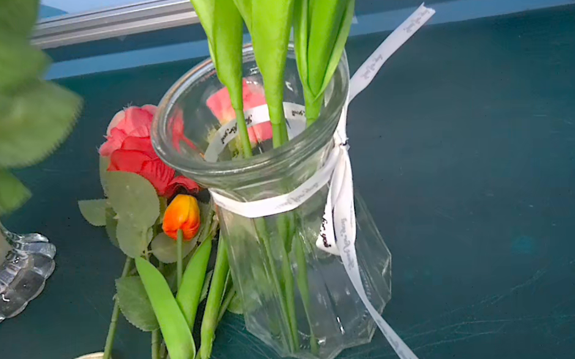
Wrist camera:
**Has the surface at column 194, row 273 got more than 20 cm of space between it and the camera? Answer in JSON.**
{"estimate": true}

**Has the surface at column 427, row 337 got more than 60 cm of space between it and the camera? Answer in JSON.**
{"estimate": false}

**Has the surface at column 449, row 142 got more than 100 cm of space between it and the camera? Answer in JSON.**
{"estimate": false}

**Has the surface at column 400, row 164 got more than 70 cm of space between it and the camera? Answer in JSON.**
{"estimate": false}

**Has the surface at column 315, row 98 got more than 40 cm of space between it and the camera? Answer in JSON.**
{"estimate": false}

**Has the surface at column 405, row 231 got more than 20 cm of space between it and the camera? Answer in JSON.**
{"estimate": true}

